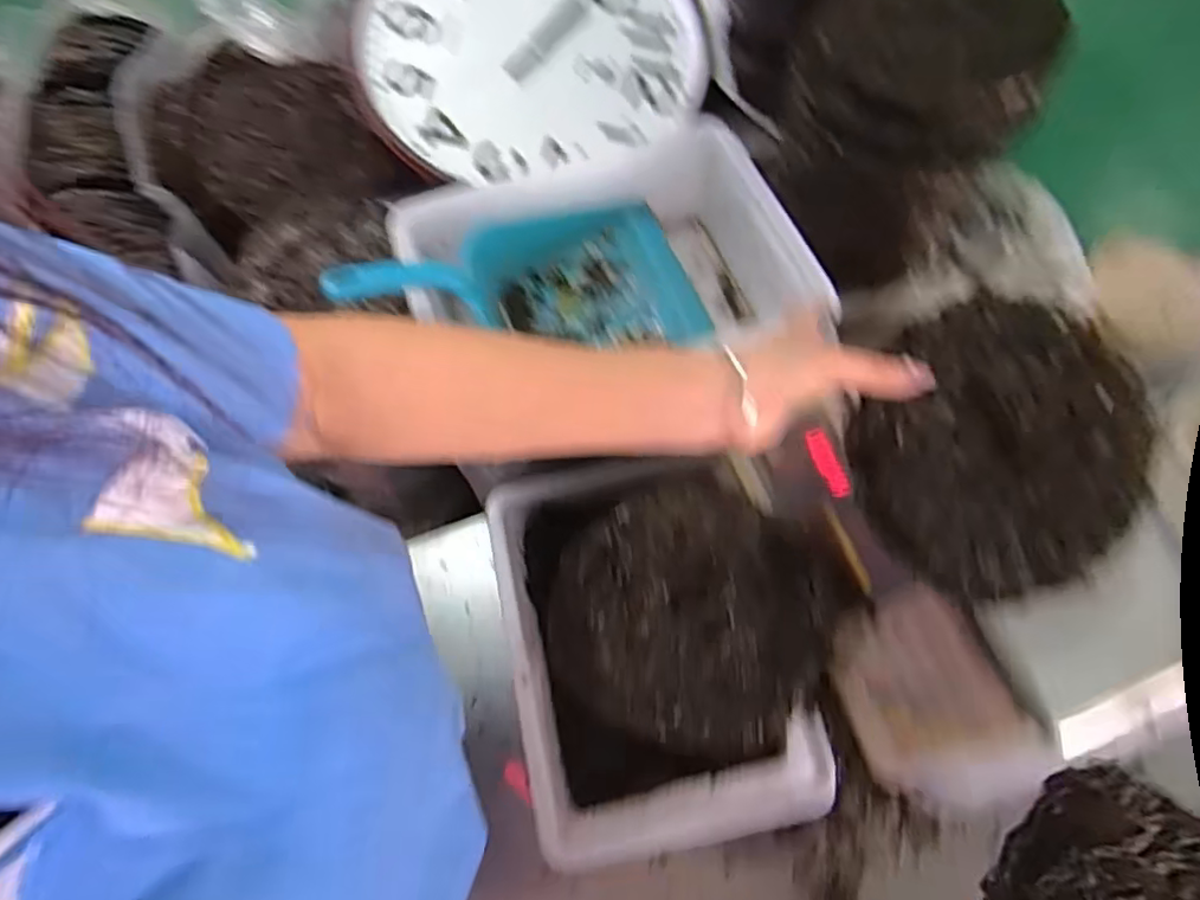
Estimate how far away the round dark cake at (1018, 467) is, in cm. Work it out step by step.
Edge pixels: (846, 441), (1154, 441)
Actual size ≈ 20.5 cm
Size in the image = 1154 − 846 = 308 px
Focal length ≈ 700 px
Depth = focal length × actual size / size in the image = 700 × 20.5 / 308 = 46.6 cm
